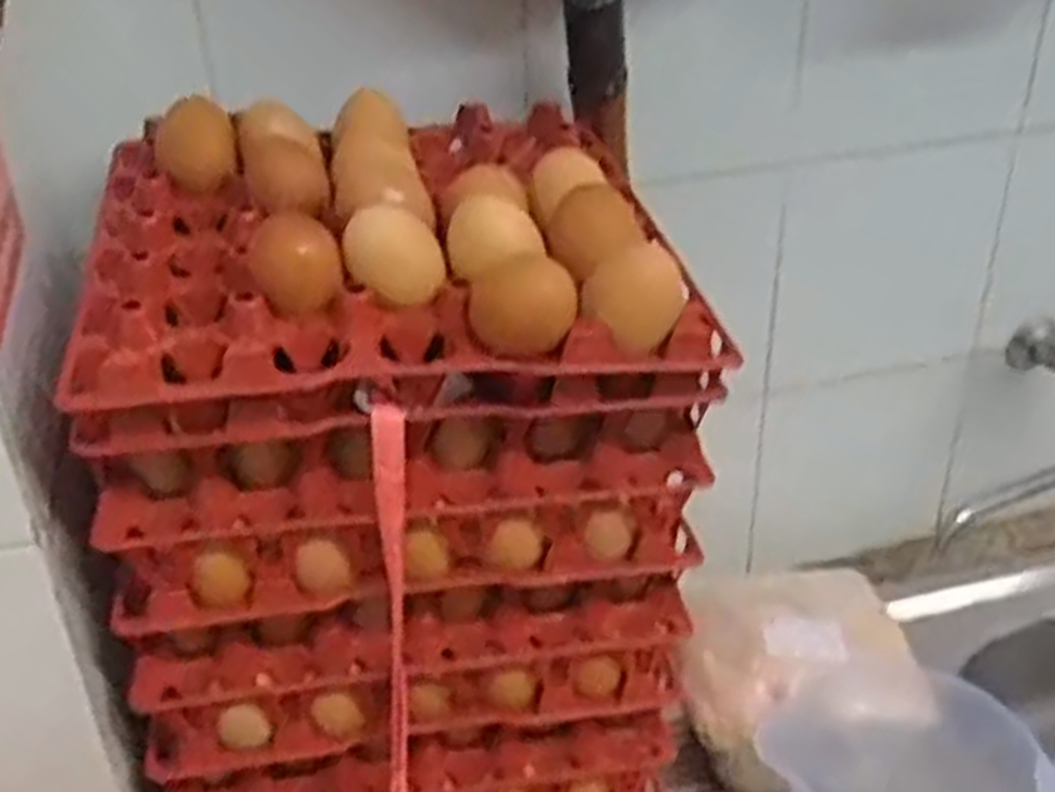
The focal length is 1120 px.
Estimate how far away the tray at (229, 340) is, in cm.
56.5
